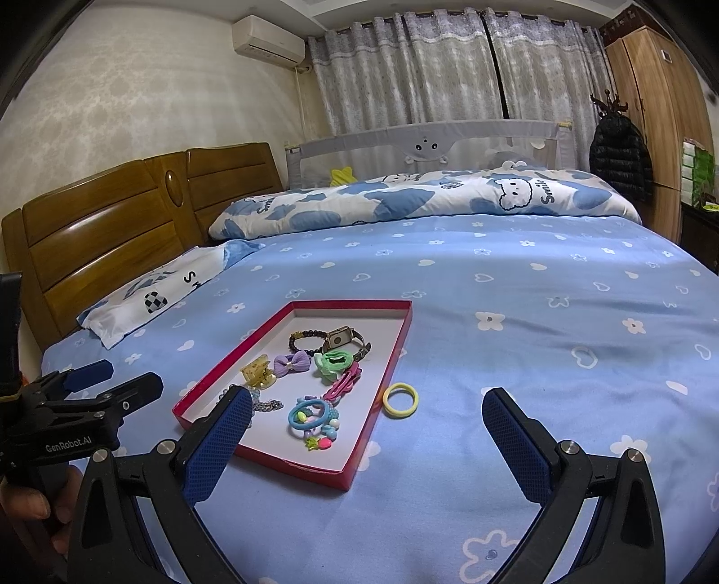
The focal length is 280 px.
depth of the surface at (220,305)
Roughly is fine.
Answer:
Roughly 58cm.
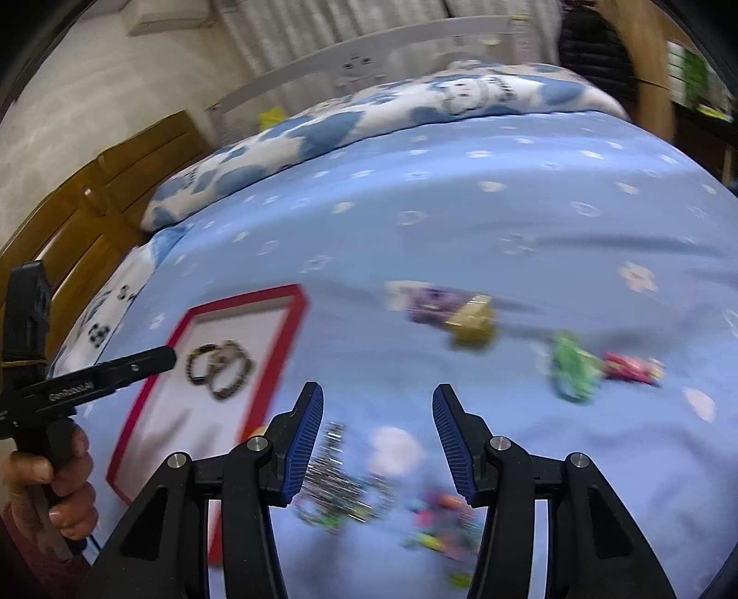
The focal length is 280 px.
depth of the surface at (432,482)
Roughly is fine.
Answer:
Roughly 15cm.
